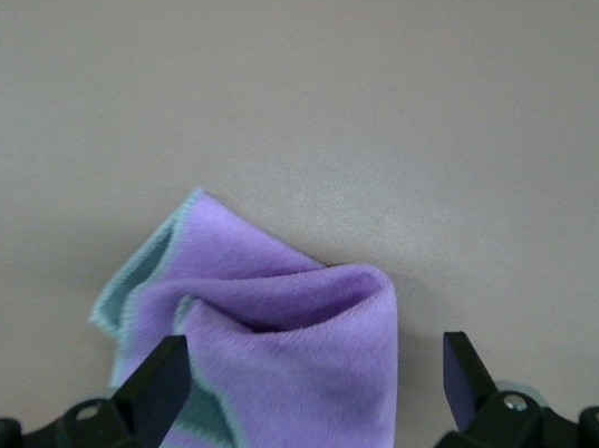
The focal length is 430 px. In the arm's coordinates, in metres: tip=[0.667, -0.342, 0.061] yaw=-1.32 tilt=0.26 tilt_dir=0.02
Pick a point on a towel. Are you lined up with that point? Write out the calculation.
Towel: at (288, 349)
Going straight down, the gripper lands at: (317, 320)
Error right in the image ~ -0.014 m
Error up in the image ~ -0.013 m
Image right, in the arm's axes = (cos(yaw), sin(yaw)) = (cos(-1.32), sin(-1.32)) = (0.248, -0.969)
Image up, in the arm's axes = (-sin(yaw), cos(yaw)) = (0.969, 0.248)
Move = error right * image right + error up * image up = -0.014 * (0.248, -0.969) + (-0.013) * (0.969, 0.248) = (-0.016, 0.010) m
New position = tip + move = (0.667, -0.342) + (-0.016, 0.010) = (0.651, -0.332) m
Distance to move = sqrt((-0.016)**2 + 0.010**2) = 0.019 m
Lined up (within 0.02 m)? 0.019 < 0.02, so yes
